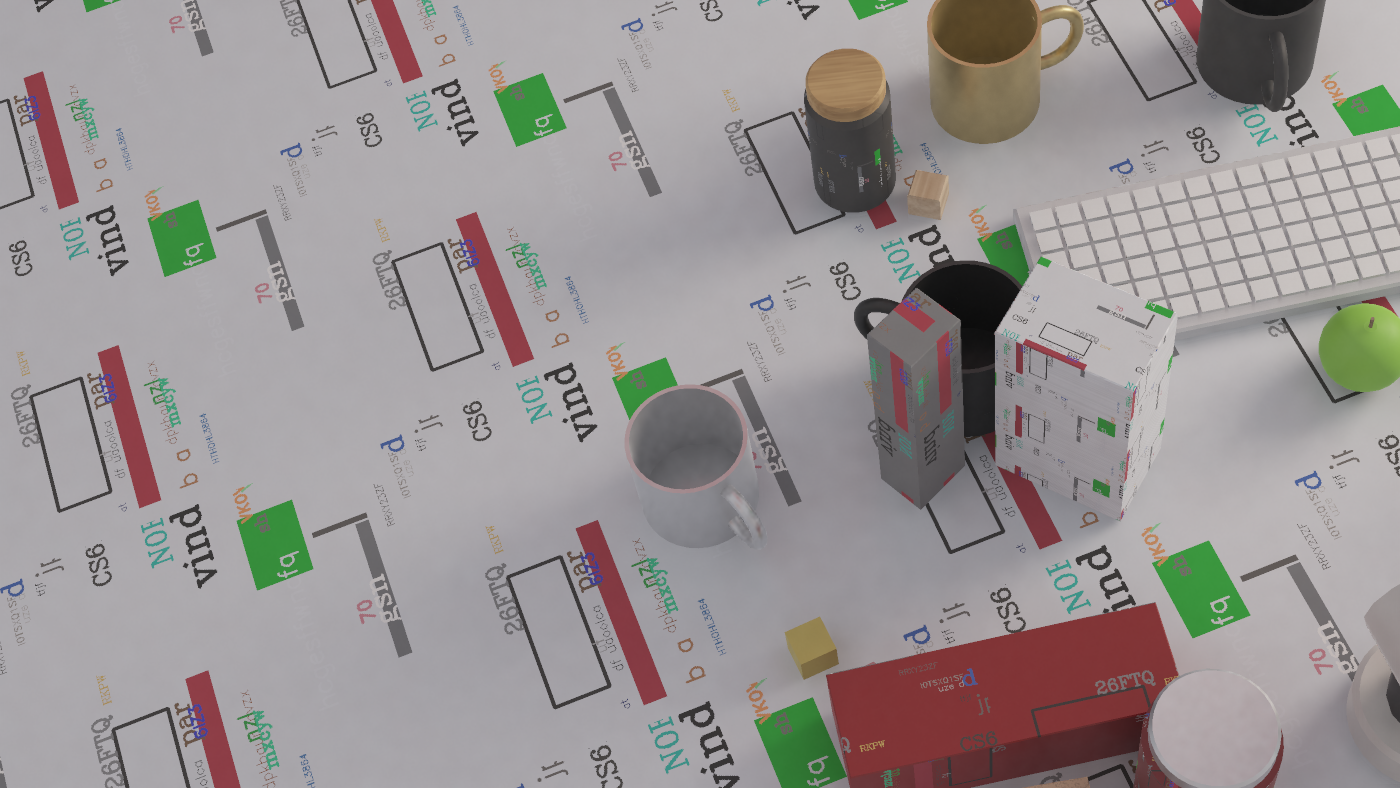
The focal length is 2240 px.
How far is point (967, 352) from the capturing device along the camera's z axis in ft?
5.184

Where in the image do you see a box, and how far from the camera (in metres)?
[918,397], 1.400 metres

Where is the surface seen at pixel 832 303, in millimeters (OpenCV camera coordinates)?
(96, -65, 1618)

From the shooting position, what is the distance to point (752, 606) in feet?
4.941

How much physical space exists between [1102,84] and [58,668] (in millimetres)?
868

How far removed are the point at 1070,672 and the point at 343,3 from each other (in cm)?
83.0

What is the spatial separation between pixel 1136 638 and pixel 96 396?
77.6cm

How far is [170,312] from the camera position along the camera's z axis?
1.682 m

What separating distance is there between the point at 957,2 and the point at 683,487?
0.416m

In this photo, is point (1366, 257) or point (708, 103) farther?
point (708, 103)

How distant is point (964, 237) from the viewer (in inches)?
64.29

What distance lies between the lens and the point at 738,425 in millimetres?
1506

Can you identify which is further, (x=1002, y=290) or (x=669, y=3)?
(x=669, y=3)

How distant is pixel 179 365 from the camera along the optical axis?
1.657 meters

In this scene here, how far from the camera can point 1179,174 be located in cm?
162.2

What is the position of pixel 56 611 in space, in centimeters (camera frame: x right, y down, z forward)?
(-45.0, 15.2, 156.6)

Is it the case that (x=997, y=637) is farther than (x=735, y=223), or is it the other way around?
(x=735, y=223)

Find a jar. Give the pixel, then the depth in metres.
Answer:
(850, 130), 1.561 metres

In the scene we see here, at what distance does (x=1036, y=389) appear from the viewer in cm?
141.7
